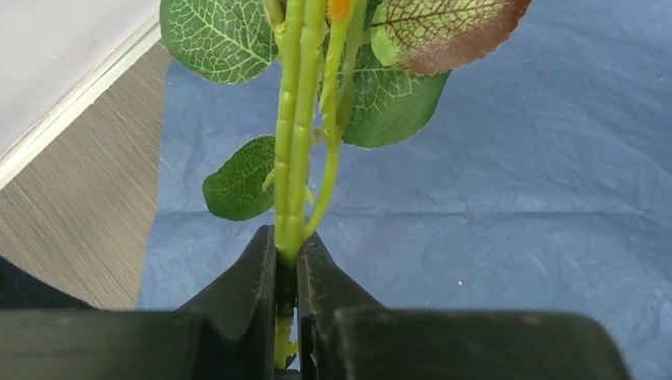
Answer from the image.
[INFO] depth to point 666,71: 0.398 m.
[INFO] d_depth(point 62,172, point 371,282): 0.082 m.
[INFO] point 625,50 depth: 0.410 m.
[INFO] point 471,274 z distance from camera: 0.362 m.
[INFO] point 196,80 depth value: 0.433 m.
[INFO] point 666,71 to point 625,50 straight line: 0.035 m.
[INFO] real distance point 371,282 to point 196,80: 0.258 m.
